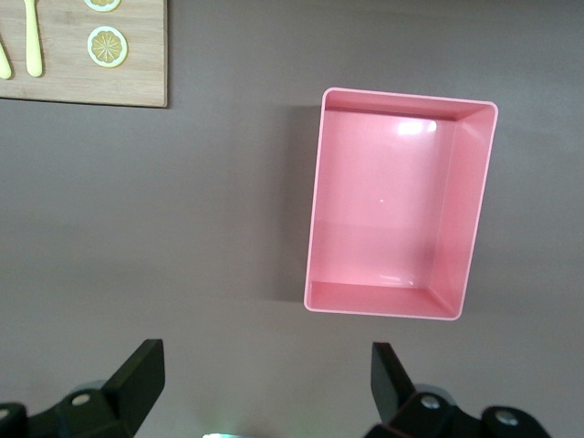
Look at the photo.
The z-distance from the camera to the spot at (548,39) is 547 millimetres.
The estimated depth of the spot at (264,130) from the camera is 573 millimetres.
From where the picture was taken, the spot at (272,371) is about 657 millimetres away.
